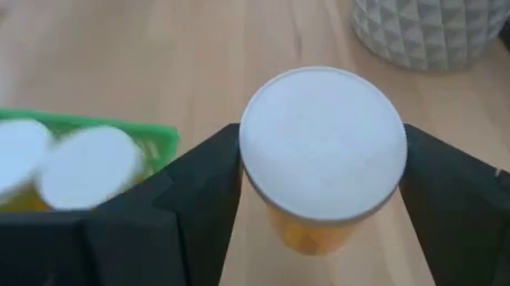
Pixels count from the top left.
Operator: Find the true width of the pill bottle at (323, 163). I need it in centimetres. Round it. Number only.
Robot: 4
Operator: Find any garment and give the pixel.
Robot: Garment not visible
